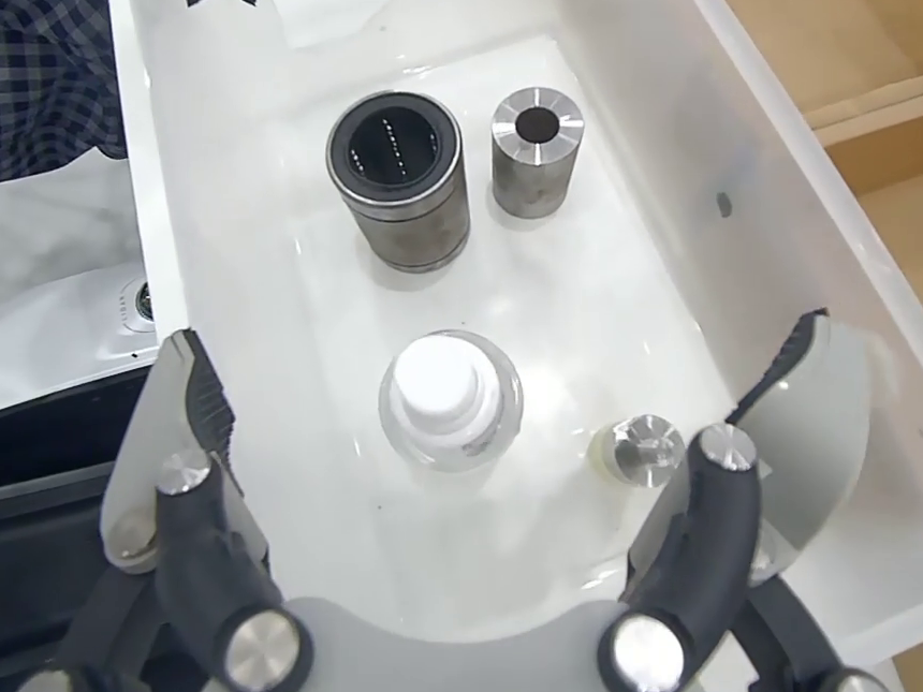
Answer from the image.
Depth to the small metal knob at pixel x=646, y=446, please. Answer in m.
about 0.17 meters
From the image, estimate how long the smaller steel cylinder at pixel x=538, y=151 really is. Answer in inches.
about 2 inches
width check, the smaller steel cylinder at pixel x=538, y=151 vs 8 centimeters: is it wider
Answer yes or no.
no
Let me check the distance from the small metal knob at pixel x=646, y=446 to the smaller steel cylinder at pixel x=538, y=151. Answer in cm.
about 12 centimeters
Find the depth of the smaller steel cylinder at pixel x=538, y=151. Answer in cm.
about 21 centimeters
